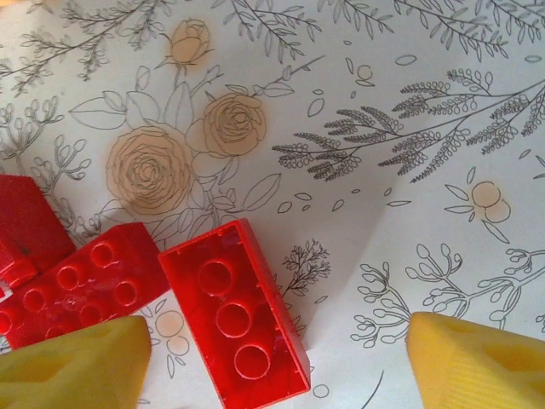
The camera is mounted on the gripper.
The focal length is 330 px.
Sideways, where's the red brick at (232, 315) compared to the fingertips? Left by 1.7 centimetres.
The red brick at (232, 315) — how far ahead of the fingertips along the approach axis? ~2.3 centimetres.
